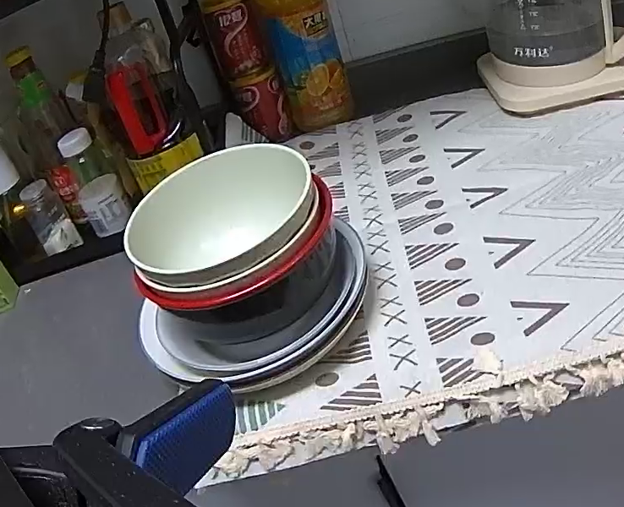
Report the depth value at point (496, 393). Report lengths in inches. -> It's about 17.0 inches away.
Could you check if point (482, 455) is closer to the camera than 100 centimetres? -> Yes.
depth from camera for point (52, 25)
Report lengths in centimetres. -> I'd estimate 73.5 centimetres.
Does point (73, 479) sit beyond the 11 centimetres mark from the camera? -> No.
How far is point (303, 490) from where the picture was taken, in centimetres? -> I'd estimate 53.9 centimetres.
